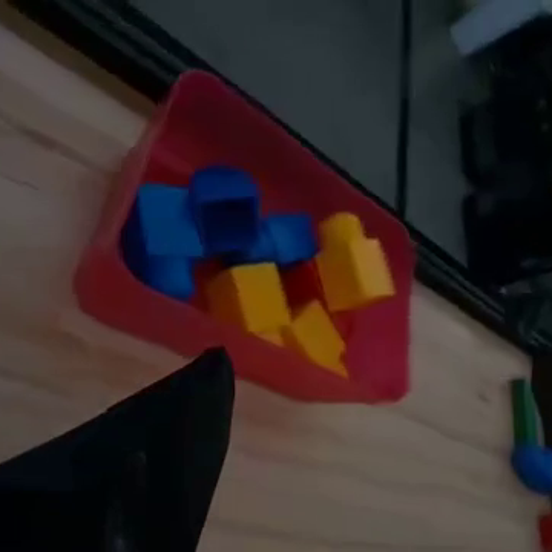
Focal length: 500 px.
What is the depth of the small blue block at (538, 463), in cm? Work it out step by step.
Actual size ≈ 4.8 cm
Opposite edges: (538, 446), (538, 492)
Size in pixels = 492 − 446 = 46 px
Distance = focal length × actual size / size in pixels = 500 × 4.8 / 46 = 52.2 cm
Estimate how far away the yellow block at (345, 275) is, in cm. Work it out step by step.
Actual size ≈ 4.2 cm
Opposite edges: (322, 281), (386, 265)
Size in pixels = √((386 − 322)² + (281 − 265)²) = 66 px
Distance = focal length × actual size / size in pixels = 500 × 4.2 / 66 = 31.8 cm
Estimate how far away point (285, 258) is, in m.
0.303
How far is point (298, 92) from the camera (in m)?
1.931
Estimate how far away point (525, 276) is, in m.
2.437
